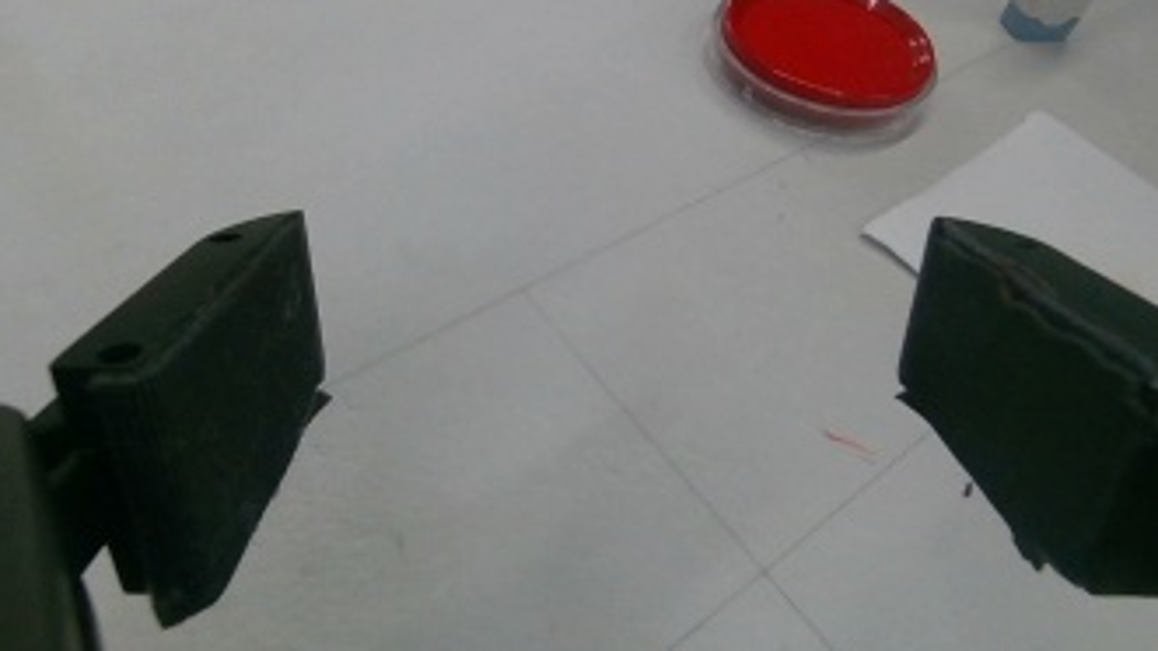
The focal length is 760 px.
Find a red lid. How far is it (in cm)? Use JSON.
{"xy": [816, 36], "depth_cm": 26.9}
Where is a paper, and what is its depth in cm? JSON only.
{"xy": [1044, 187], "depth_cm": 25.2}
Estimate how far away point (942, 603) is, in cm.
16.4
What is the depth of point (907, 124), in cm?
26.5
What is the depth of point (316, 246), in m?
0.204
